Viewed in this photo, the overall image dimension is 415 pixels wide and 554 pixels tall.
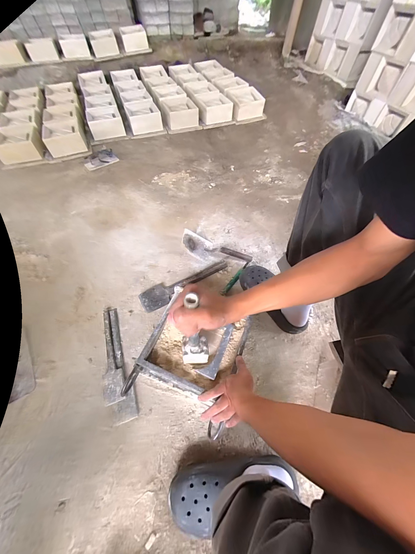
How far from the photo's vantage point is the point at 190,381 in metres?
0.499

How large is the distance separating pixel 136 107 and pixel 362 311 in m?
1.640

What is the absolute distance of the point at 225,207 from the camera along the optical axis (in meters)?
0.998

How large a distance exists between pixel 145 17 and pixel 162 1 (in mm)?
177

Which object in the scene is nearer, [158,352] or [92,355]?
[158,352]

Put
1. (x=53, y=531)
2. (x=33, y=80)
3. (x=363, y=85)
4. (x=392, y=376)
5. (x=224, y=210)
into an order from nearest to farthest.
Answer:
(x=392, y=376) < (x=53, y=531) < (x=224, y=210) < (x=33, y=80) < (x=363, y=85)

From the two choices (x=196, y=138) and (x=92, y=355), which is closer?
(x=92, y=355)

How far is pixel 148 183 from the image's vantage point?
3.520 feet

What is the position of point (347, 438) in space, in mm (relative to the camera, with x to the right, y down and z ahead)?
(119, 137, 178)

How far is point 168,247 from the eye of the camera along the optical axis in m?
0.840

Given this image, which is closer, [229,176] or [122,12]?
[229,176]

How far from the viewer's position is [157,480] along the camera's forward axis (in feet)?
1.598

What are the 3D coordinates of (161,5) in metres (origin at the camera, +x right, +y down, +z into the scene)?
(-0.326, -1.935, 1.496)

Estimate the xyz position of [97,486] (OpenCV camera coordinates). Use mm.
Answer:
(-253, 480, 479)

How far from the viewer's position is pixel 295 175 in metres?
1.217

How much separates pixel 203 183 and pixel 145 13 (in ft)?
4.686

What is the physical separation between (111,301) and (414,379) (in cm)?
75.9

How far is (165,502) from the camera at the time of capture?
46.8cm

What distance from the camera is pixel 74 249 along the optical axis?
829 millimetres

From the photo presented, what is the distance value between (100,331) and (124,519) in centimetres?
44.2

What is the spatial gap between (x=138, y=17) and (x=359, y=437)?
8.491 ft

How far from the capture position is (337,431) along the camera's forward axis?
0.189 meters

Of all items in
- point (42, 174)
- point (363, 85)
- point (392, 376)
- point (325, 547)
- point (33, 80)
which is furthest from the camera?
point (363, 85)
